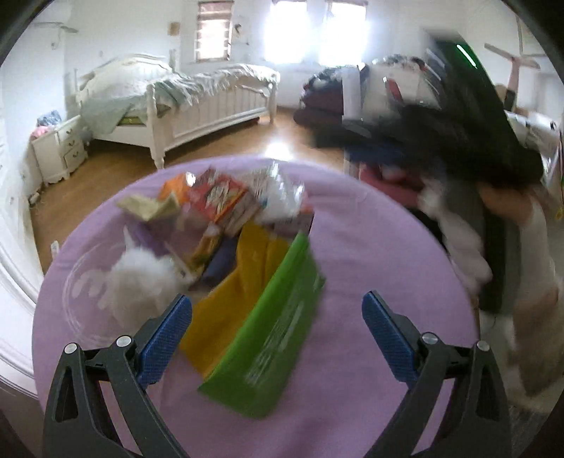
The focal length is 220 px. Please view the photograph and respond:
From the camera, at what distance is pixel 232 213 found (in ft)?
0.657

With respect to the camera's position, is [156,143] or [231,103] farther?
[231,103]

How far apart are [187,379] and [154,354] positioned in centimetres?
10.1

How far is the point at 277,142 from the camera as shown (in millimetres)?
2086

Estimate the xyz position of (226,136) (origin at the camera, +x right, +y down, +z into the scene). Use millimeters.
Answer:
(-539, -1070, 2121)

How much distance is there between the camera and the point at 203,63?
9.347ft

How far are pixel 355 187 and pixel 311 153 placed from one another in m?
1.754

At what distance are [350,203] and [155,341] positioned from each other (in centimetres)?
31.4

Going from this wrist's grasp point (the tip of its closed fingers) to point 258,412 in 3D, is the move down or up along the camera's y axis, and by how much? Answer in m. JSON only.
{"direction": "down", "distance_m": 0.090}

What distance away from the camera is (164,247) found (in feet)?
0.714

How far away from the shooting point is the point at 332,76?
86.64 inches

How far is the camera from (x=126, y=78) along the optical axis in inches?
74.94

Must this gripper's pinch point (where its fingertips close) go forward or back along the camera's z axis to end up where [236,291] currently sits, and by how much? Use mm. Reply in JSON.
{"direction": "forward", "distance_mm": 40}

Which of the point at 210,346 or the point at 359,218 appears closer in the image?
the point at 210,346

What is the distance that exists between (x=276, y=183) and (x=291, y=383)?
20.1cm

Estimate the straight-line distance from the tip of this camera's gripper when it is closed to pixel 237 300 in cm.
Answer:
5.3

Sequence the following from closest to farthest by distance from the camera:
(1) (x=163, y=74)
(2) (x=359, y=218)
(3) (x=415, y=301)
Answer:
(3) (x=415, y=301), (2) (x=359, y=218), (1) (x=163, y=74)

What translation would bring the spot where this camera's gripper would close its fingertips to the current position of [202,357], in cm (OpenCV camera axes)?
(-5.8, 6.1, 1.4)

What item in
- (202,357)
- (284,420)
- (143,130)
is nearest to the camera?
(284,420)

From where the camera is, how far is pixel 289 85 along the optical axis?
3007 millimetres

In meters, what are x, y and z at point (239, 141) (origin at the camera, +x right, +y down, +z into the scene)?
(-0.372, -0.943, 2.018)

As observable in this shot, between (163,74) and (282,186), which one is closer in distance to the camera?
(282,186)

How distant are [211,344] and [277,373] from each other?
0.057m

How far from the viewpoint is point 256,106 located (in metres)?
2.290

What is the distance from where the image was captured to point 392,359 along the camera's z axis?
72mm

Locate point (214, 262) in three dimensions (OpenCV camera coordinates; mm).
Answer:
(-59, 25, 199)

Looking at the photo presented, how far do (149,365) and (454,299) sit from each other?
29.9 cm
